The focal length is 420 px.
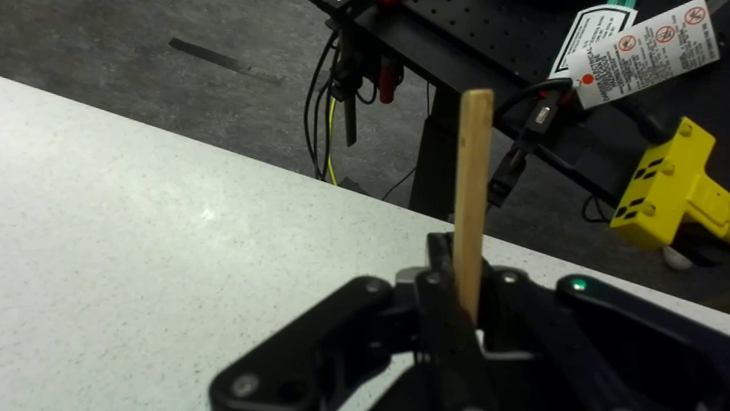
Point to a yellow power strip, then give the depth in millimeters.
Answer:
(664,182), 317 millimeters

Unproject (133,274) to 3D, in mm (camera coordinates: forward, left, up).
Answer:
(305, 170, -50)

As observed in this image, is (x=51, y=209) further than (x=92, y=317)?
Yes

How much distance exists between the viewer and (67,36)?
153.0 cm

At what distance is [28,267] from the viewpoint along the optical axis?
1.012 ft

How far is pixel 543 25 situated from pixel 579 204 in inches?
39.05

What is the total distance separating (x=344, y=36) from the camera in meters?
0.452

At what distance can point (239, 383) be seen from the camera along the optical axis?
86 millimetres

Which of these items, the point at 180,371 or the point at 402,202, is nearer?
the point at 180,371

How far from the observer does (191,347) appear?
28.5cm

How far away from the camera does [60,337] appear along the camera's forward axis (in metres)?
0.288

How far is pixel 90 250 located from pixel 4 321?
0.229 feet

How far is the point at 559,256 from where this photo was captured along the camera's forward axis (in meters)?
1.211

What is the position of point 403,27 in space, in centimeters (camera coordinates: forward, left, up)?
(43.9, -3.9, 18.8)

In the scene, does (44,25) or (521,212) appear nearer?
(521,212)

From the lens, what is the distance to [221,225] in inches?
12.63

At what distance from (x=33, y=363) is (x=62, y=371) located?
0.071 ft

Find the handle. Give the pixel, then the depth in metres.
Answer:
(473, 172), 0.113 metres

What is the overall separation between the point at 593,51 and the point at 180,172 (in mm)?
342
